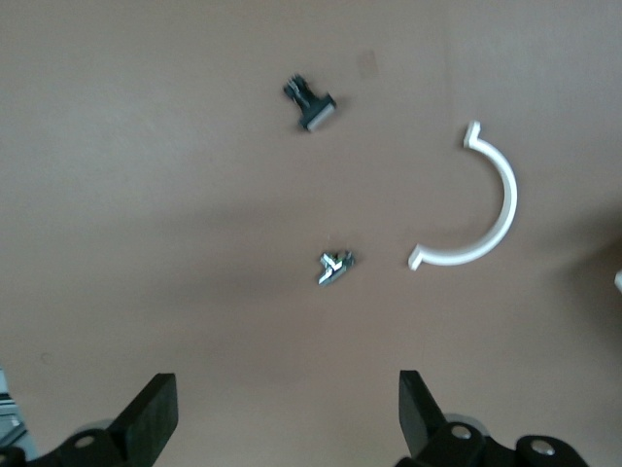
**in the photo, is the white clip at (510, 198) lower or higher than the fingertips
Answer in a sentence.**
The white clip at (510, 198) is higher in the photo.

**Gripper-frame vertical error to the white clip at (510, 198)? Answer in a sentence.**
The gripper's vertical error to the white clip at (510, 198), expressed in its own frame, is 8.4 centimetres up.

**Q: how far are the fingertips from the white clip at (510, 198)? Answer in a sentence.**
The fingertips are 40.7 centimetres from the white clip at (510, 198).

